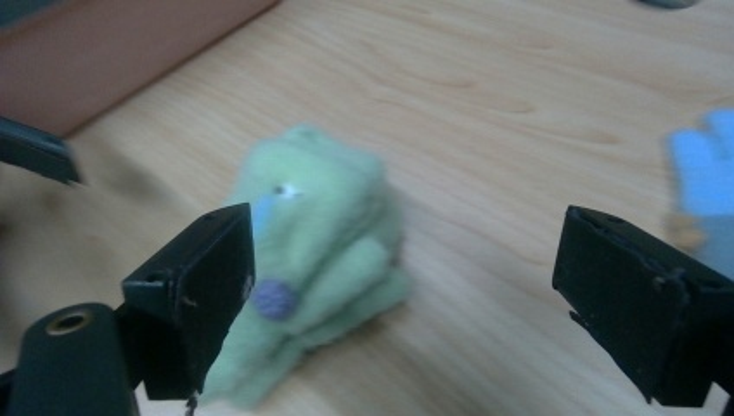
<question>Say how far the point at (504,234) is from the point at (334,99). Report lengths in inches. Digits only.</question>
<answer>5.6</answer>
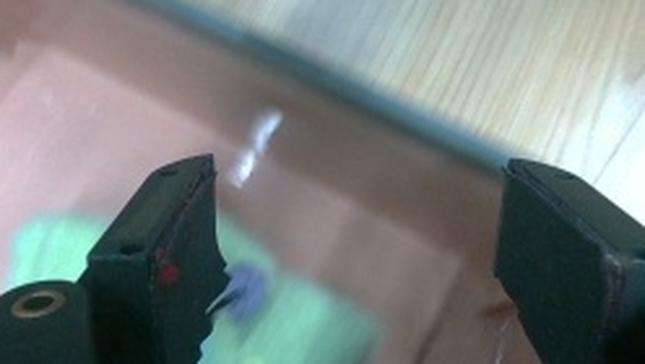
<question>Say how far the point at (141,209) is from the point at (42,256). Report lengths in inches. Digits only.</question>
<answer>3.9</answer>
